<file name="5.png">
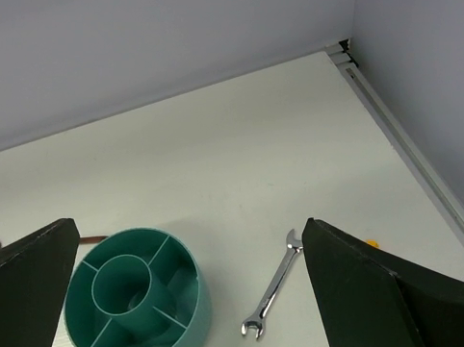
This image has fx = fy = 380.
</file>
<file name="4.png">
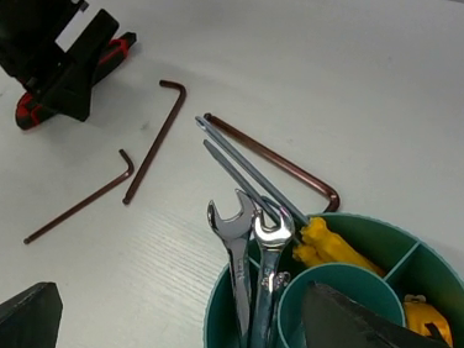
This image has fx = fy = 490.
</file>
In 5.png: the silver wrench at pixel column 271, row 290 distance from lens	44.6cm
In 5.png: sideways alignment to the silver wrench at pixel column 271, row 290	9.9cm right
